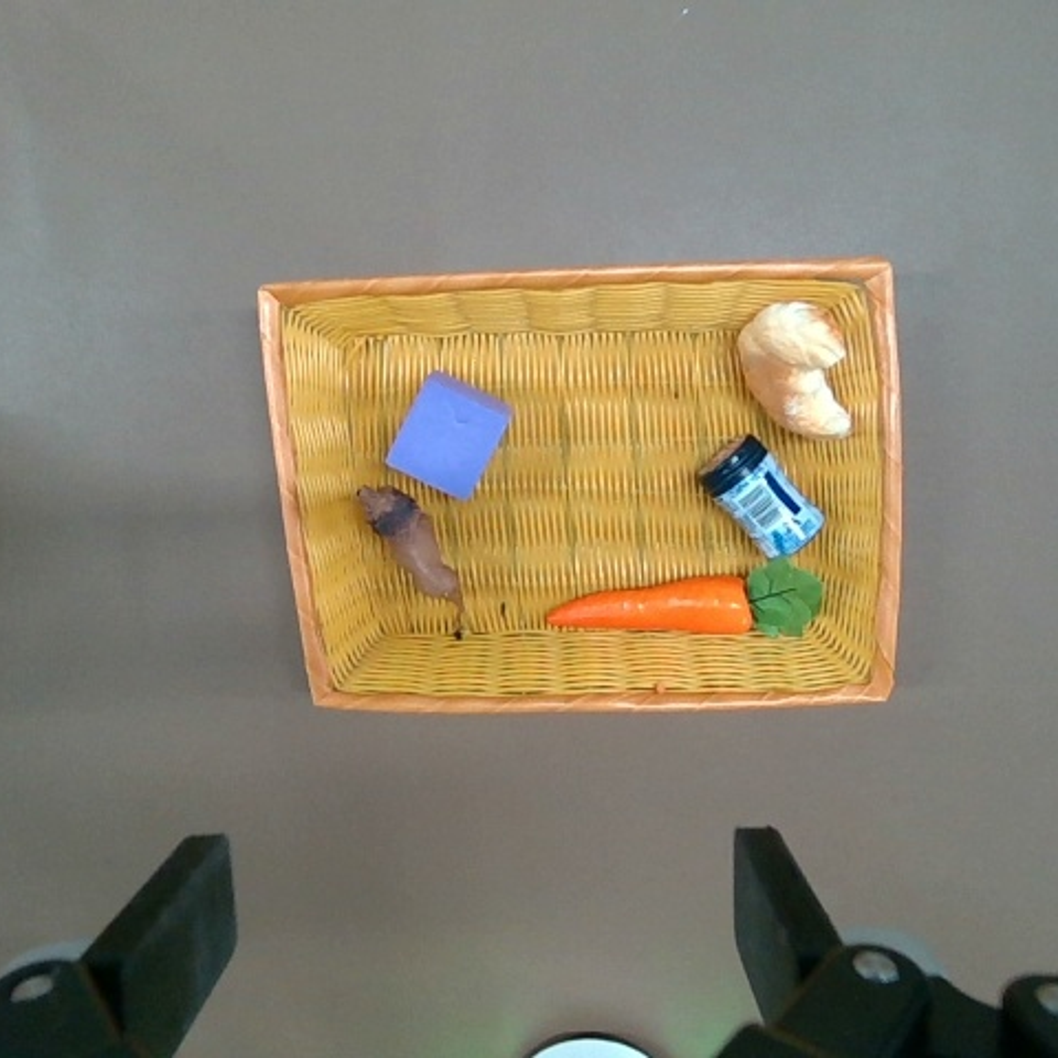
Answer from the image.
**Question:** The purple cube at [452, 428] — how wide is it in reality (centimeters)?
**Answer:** 5.7 cm

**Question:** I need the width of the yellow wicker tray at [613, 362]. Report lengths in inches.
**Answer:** 15.6 in

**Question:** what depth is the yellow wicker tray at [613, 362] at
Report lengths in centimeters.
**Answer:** 58.9 cm

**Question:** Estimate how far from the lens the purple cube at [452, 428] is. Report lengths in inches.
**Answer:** 21.4 in

